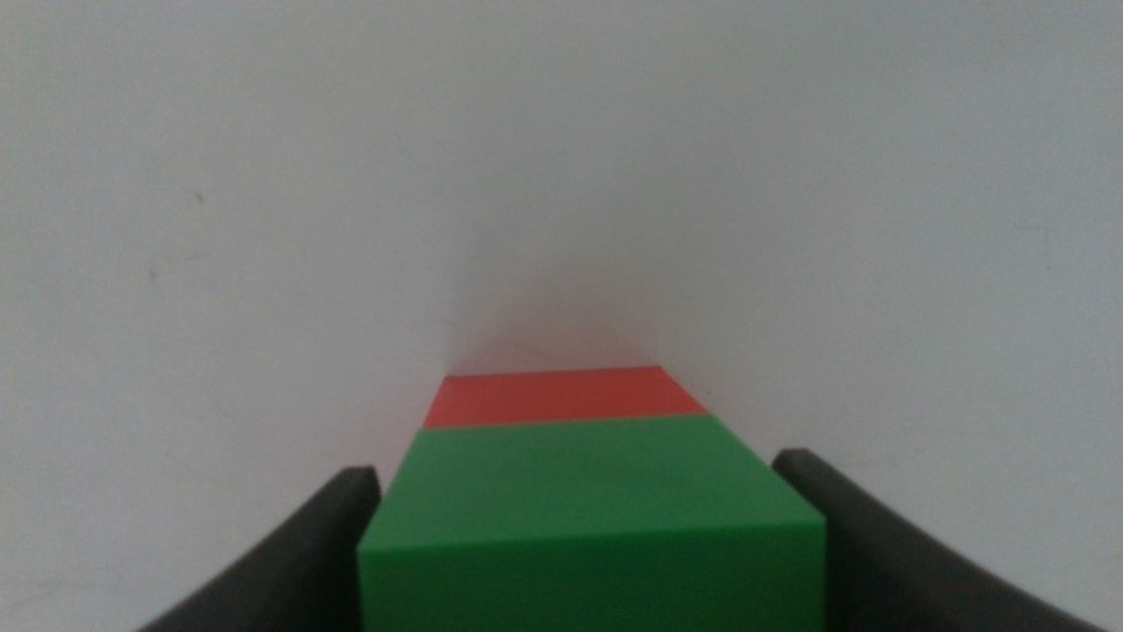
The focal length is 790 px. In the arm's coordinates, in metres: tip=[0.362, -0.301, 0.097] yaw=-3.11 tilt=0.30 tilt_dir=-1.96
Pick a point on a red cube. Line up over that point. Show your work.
Red cube: at (562, 395)
Going straight down, the gripper lands at: (587, 523)
Offset right in the picture ≈ 0.000 m
Offset up in the picture ≈ 0.012 m
Picture right, in the arm's axes = (cos(yaw), sin(yaw)) = (cos(-3.11), sin(-3.11)) = (-1.000, -0.032)
Picture up, in the arm's axes = (-sin(yaw), cos(yaw)) = (0.032, -1.000)
Move = offset right × picture right + offset up × picture up = 0.000 × (-1.000, -0.032) + 0.012 × (0.032, -1.000) = (0.000, -0.012) m
Goal = tip + move = (0.362, -0.301) + (0.000, -0.012) = (0.362, -0.313) m
Length of the move = √(0.000² + (-0.012)²) = 0.012 m
Lined up before the move (within 0.02 m)? 0.012 < 0.02, so yes
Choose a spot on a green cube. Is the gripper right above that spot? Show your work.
Green cube: at (588, 525)
Going straight down, the gripper lands at: (587, 523)
Offset right in the picture ≈ -0.004 m
Offset up in the picture ≈ 0.010 m
Picture right, in the arm's axes = (cos(yaw), sin(yaw)) = (cos(-3.11), sin(-3.11)) = (-1.000, -0.032)
Picture up, in the arm's axes = (-sin(yaw), cos(yaw)) = (0.032, -1.000)
Move = offset right × picture right + offset up × picture up = -0.004 × (-1.000, -0.032) + 0.010 × (0.032, -1.000) = (0.004, -0.010) m
Goal = tip + move = (0.362, -0.301) + (0.004, -0.010) = (0.366, -0.311) m
Length of the move = √(0.004² + (-0.010)²) = 0.011 m
Lined up (within 0.02 m)? 0.011 < 0.02, so yes
